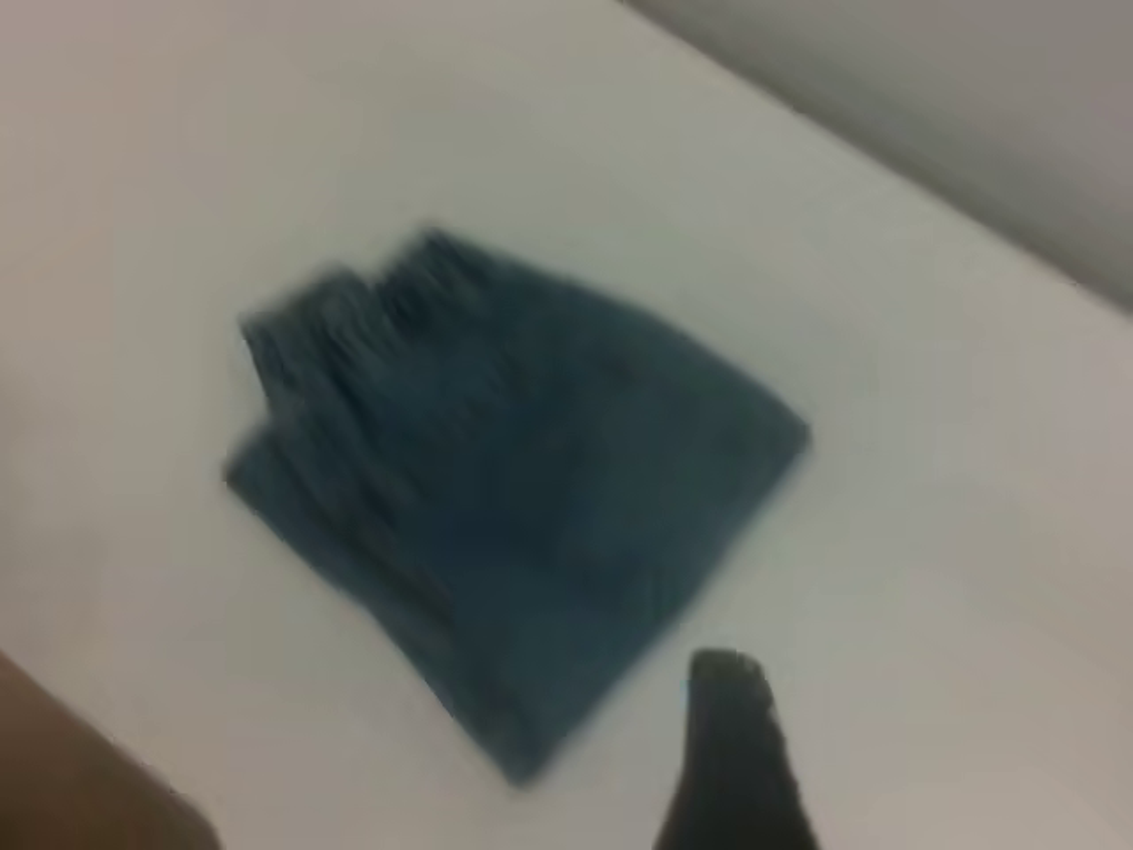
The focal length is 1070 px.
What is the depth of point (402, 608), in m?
0.588
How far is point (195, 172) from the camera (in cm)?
67.9
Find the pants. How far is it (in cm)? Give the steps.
Position in the image: (516, 479)
Opposite edges: (306, 287), (675, 617)
Size in the image = √((675 − 306)² + (617 − 287)²) = 495 px
Physical size ≈ 29.3 cm
Depth = focal length × physical size ÷ size in the image = 1070 × 29.3 ÷ 495 = 63.3 cm
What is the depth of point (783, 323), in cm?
69.2
